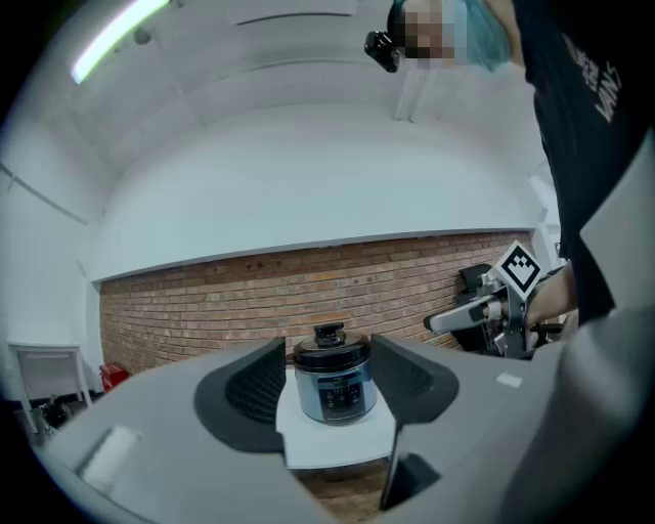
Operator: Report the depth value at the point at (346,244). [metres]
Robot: 0.953
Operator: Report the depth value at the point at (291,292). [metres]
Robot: 0.871
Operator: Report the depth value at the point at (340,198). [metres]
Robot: 0.874
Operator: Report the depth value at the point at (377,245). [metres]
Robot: 0.959
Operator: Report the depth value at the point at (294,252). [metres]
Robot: 0.930
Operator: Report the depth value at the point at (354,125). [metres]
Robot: 1.074
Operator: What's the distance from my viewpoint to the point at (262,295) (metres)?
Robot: 0.861
